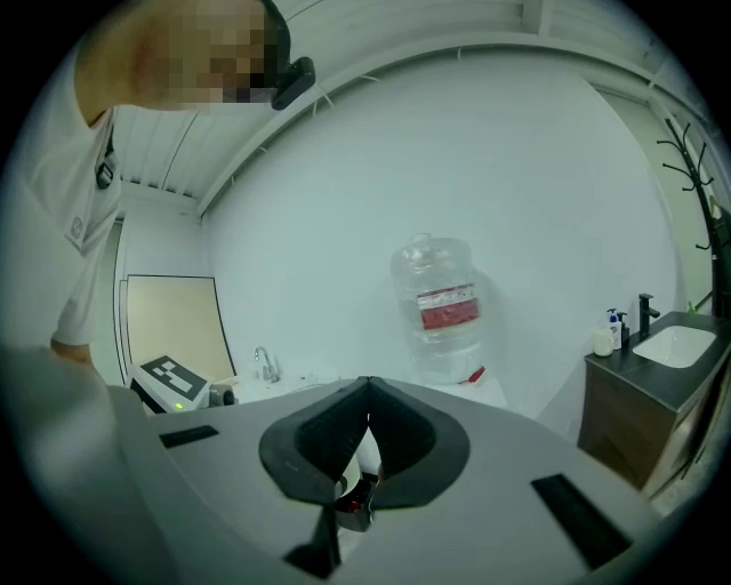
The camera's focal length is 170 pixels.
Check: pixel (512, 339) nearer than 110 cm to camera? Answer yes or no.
Yes.

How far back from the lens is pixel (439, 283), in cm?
43.6 cm from the camera.

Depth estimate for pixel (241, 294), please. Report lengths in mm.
The camera is 1224 mm from pixel (241, 294).

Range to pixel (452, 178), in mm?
The camera is 618 mm from pixel (452, 178).

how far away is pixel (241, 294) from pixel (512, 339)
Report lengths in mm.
I'd say 1723 mm.

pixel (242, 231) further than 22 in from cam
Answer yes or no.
Yes.

